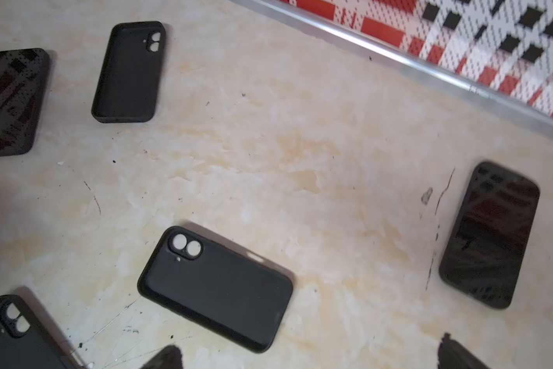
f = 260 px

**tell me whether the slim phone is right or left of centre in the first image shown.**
right

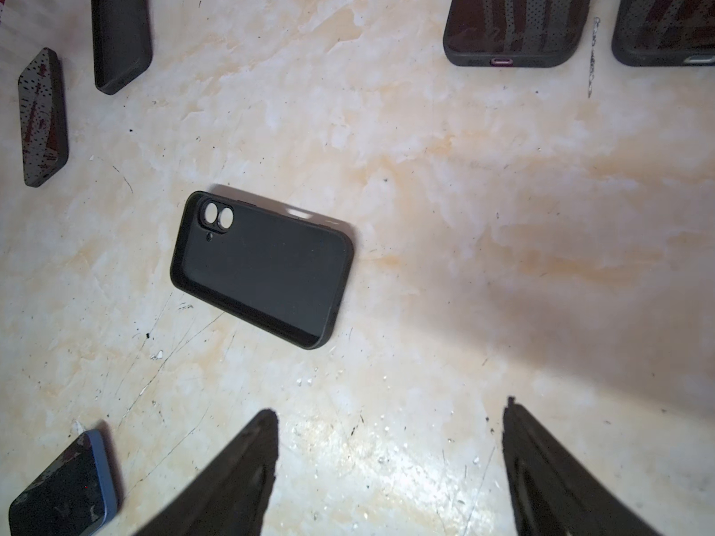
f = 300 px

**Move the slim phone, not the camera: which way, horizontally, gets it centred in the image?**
right

